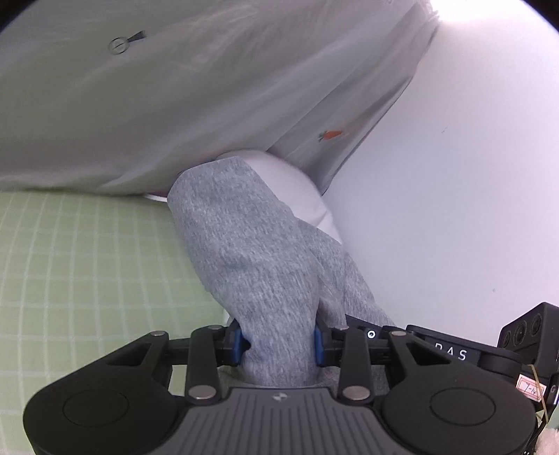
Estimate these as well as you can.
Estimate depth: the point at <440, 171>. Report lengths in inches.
It's about 16.3 in away.
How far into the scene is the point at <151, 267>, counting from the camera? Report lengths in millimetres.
Around 415 mm.
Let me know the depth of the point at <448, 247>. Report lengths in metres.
Looks like 0.398 m.
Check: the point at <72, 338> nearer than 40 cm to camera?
Yes.
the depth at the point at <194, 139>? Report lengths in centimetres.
It's 41.7 cm away.
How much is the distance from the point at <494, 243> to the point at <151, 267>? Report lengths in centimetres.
approx 60.1 cm
